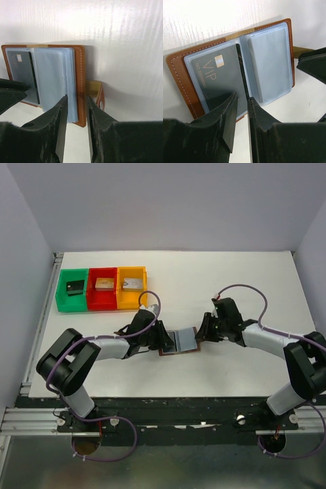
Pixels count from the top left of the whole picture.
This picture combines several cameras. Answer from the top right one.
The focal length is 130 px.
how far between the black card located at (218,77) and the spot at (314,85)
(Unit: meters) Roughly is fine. 0.25 meters
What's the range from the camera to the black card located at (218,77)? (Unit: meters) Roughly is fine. 0.13 meters
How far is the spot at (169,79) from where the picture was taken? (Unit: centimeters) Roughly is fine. 11 centimeters
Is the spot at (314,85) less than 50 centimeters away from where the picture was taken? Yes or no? yes
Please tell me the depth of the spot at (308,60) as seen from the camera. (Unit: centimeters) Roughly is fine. 17 centimeters
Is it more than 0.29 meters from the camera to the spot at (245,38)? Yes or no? no
